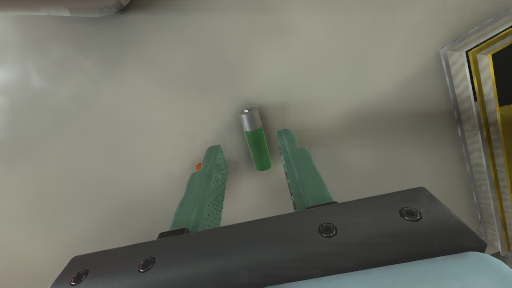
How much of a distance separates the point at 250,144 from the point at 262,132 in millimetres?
13

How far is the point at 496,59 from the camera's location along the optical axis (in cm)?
11.8

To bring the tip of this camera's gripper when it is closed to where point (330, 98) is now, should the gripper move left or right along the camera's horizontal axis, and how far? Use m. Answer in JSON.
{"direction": "right", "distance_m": 0.058}

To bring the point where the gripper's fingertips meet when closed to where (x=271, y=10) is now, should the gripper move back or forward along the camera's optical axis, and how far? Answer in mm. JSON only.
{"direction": "back", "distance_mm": 19}

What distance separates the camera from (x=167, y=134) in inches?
6.74

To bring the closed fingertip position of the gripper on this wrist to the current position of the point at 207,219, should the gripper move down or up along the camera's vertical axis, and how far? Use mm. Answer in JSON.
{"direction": "down", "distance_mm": 29}

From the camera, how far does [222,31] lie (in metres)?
0.139

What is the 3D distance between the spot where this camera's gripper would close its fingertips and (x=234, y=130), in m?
0.027

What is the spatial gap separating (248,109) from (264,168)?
0.160 ft

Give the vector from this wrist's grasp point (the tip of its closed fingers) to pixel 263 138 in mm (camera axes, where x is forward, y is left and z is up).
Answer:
(10, -9, 8)

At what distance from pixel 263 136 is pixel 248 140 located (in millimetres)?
12

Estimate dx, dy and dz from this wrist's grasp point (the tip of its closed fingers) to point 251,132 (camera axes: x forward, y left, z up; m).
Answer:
(0.005, 0.000, 0.012)

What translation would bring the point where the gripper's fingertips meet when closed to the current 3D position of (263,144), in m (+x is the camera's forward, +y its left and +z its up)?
(0.011, -0.009, 0.004)

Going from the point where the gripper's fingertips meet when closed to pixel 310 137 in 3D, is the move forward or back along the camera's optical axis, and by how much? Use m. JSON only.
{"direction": "forward", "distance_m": 0.023}

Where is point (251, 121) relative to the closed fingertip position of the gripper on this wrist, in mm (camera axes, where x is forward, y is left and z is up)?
(0, 0, 20)

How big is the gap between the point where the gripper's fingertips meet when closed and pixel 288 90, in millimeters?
51

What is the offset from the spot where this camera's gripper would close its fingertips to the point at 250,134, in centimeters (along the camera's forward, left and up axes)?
(0.6, 0.1, 1.1)

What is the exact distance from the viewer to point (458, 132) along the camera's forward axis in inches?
6.94

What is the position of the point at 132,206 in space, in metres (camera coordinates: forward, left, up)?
(0.205, 0.117, -0.059)

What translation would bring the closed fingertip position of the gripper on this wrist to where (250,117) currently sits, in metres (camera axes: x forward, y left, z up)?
(-0.001, 0.001, 0.023)
